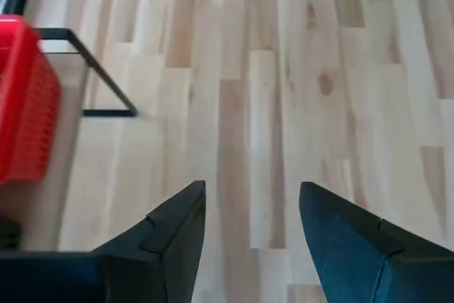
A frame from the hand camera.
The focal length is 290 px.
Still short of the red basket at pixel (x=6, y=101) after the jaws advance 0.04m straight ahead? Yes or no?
Yes
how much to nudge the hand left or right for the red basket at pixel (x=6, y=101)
15.1cm to the left.
